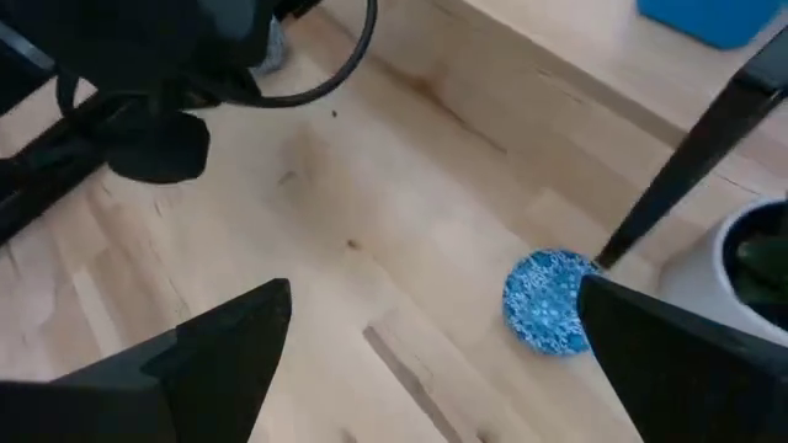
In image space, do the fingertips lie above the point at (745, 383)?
yes

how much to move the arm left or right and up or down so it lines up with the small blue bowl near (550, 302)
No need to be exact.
3 in to the right, then 3 in down

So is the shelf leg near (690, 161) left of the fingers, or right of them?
right

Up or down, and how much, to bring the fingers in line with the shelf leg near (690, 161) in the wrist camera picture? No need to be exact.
1 in up

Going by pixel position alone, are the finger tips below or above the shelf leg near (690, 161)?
below

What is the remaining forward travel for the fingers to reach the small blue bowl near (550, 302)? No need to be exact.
4 in

